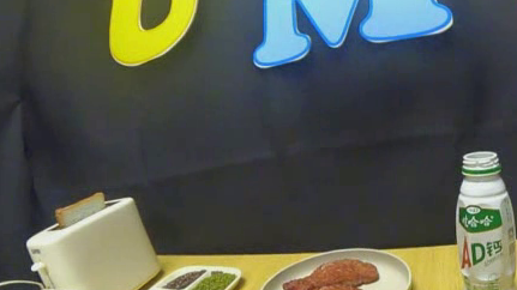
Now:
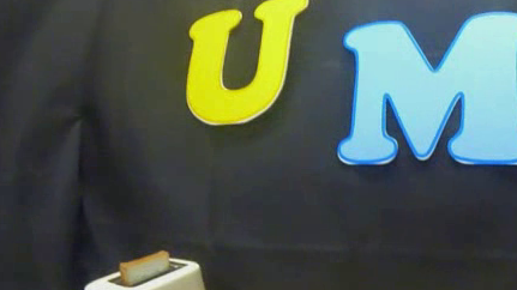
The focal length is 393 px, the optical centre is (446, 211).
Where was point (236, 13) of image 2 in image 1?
out of view
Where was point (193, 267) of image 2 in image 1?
[127, 202]
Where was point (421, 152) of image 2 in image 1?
[334, 41]
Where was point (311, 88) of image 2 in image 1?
[223, 9]
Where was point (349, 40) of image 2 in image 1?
out of view
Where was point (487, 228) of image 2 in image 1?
[412, 107]
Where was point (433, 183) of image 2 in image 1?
[351, 71]
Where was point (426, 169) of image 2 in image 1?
[342, 57]
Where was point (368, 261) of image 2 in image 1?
[297, 163]
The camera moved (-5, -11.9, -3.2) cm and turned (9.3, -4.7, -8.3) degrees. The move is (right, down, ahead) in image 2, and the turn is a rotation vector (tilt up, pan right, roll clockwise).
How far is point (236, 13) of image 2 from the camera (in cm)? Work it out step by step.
Same point in image 1: out of view, so can't triangulate
Depth ~ 66.5 cm
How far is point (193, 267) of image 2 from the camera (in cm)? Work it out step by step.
Same point in image 1: (127, 202)
Lens distortion: too large to triangulate
Depth ~ 56.9 cm
